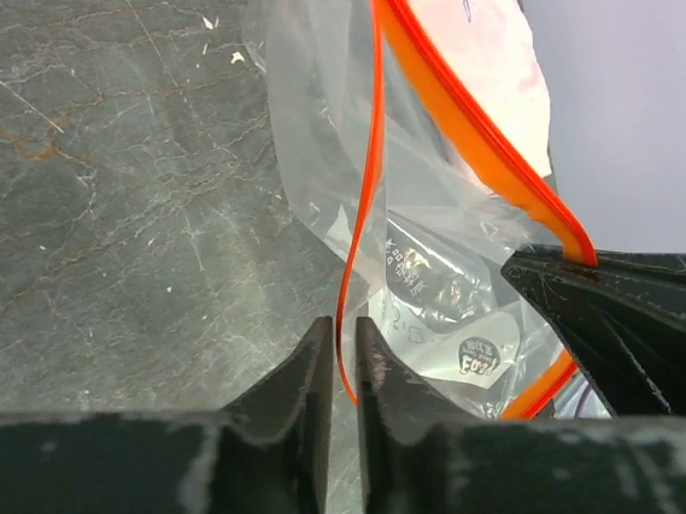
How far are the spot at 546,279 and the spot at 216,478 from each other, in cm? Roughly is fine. Roughly 15 centimetres.
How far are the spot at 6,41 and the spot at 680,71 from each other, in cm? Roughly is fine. Roughly 68 centimetres.
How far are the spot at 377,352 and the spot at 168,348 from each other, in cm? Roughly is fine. Roughly 17 centimetres.
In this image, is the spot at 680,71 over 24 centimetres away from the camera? Yes.
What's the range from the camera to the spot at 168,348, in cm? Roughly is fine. Roughly 25 centimetres.
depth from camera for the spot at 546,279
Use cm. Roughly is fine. Roughly 17 centimetres.
